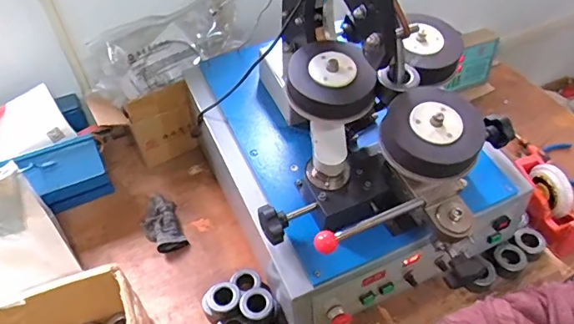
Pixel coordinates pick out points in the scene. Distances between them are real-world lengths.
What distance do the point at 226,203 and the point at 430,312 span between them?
0.490 m

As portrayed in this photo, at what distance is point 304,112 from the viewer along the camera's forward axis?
691 millimetres

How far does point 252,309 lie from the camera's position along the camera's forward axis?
2.705 ft

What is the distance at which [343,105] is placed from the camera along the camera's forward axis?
2.216 ft

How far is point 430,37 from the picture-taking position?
74.0 centimetres

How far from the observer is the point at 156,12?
1.059m

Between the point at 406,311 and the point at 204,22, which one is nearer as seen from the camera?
the point at 406,311

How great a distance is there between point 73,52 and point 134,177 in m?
0.314

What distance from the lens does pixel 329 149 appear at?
0.720 m

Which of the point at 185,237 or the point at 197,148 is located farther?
the point at 197,148

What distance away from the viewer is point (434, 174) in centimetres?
61.1

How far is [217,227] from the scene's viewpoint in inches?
40.33

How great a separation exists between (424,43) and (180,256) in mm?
642

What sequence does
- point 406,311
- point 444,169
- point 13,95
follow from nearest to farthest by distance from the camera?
1. point 444,169
2. point 406,311
3. point 13,95

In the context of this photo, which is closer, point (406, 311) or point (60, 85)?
point (406, 311)

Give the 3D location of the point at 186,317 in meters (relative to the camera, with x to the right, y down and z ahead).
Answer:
(-0.193, 0.298, 0.888)

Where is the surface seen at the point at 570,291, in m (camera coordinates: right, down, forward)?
(0.215, 0.098, 0.351)

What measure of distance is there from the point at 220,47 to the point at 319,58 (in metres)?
0.479

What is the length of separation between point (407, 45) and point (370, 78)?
9.6 centimetres

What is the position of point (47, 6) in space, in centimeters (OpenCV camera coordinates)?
(-48.2, -31.4, 93.3)

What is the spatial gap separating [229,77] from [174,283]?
0.444 m

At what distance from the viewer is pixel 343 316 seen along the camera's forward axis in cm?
77.3

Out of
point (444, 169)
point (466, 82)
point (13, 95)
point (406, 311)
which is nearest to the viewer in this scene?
point (444, 169)
